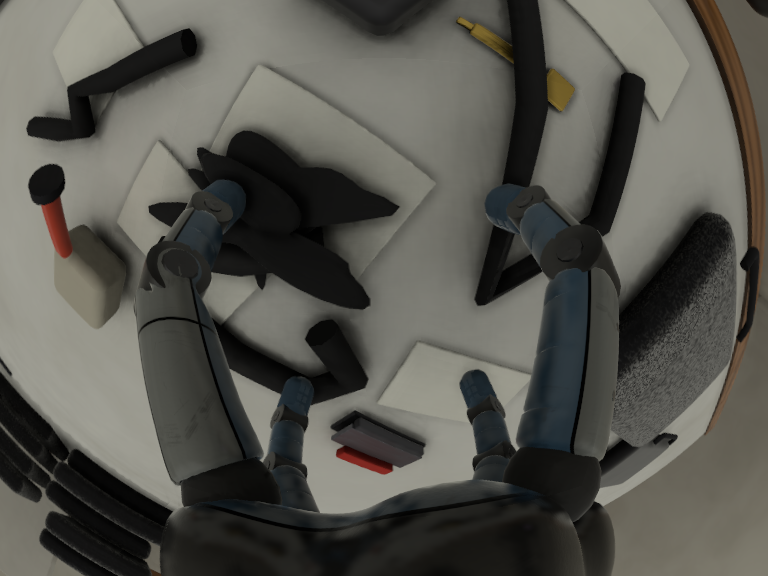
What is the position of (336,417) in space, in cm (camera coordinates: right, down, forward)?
(-4.1, 11.2, 23.5)

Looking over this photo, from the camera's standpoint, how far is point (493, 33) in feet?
0.316

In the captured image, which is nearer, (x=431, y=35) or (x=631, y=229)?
(x=431, y=35)

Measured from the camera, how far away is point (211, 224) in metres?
0.075

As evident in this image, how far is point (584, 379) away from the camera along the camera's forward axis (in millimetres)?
41

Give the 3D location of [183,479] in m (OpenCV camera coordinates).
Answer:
(-0.033, 0.032, 0.033)

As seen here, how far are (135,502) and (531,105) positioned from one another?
1201 mm

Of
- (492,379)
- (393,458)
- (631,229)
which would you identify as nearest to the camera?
(631,229)

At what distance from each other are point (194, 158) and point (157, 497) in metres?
0.975

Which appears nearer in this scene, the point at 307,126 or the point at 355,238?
the point at 307,126

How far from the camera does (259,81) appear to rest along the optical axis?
10.8cm

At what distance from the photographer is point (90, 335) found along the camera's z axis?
0.640ft

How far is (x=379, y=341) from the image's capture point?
191 mm

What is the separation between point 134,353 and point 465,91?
331 millimetres

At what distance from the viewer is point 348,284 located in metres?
0.134

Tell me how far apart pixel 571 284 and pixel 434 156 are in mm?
104

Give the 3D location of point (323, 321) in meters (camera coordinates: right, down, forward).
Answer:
(-0.036, 0.020, 0.171)

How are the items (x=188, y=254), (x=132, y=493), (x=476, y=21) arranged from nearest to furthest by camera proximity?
(x=188, y=254) < (x=476, y=21) < (x=132, y=493)

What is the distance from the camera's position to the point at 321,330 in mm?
165

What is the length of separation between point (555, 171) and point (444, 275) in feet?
0.293

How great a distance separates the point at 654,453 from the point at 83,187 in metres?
0.852

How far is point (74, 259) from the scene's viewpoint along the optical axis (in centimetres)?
11.1

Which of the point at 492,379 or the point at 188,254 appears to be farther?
the point at 492,379
